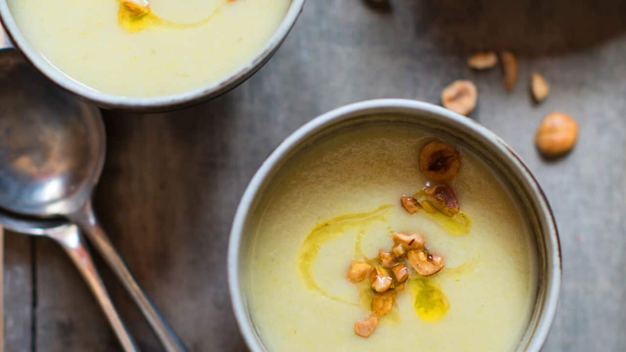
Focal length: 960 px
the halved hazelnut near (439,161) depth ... 28.7 centimeters
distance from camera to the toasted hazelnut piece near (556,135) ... 32.3 centimeters
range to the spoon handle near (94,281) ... 32.2 centimeters
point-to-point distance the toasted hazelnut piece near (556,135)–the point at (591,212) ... 3.0 centimeters
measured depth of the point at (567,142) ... 32.4 centimeters
